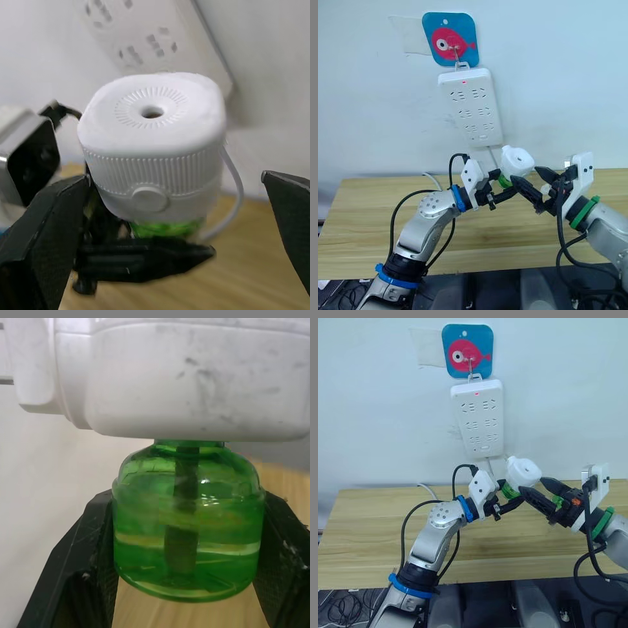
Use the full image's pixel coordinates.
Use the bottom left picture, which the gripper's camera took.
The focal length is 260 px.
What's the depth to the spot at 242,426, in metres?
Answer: I'd estimate 0.055 m.
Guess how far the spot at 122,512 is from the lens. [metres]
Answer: Approximately 0.068 m.
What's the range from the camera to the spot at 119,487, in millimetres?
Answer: 70 mm, roughly.
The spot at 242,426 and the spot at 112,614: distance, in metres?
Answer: I get 0.059 m.
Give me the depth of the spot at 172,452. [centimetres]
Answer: Close to 6.5 cm.
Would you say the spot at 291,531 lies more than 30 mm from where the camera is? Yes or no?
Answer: yes
